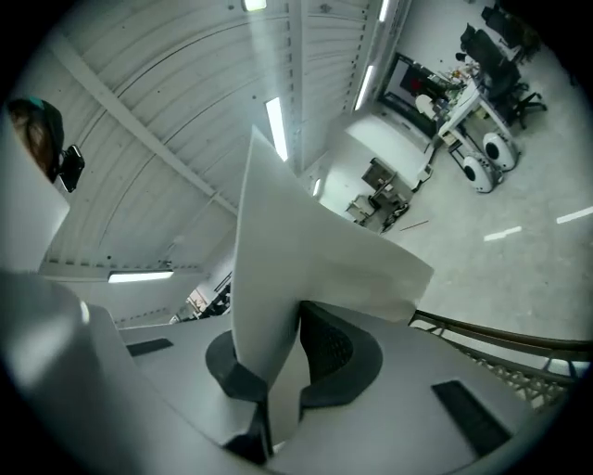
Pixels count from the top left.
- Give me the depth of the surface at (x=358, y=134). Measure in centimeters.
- 313.6 centimeters
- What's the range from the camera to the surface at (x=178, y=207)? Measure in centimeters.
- 178.5 centimeters
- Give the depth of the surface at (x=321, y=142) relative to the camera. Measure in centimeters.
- 382.7 centimeters
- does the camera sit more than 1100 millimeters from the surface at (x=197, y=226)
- yes
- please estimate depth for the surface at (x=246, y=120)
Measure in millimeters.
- 1631 millimeters
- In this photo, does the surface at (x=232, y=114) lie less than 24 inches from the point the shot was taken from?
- no
